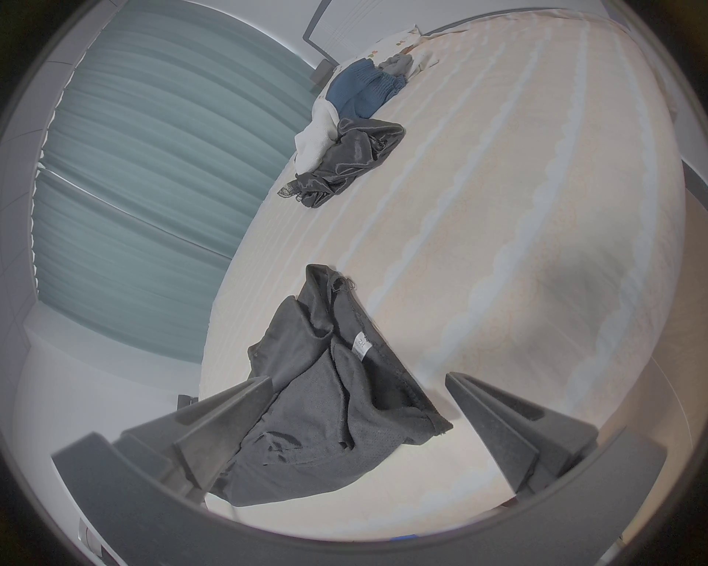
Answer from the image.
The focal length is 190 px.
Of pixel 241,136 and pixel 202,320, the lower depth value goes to pixel 241,136.
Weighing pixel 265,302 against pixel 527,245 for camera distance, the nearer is pixel 527,245.
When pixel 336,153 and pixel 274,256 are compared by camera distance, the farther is pixel 274,256.
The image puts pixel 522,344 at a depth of 80 millimeters.
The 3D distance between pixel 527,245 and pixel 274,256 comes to 470 millimeters.
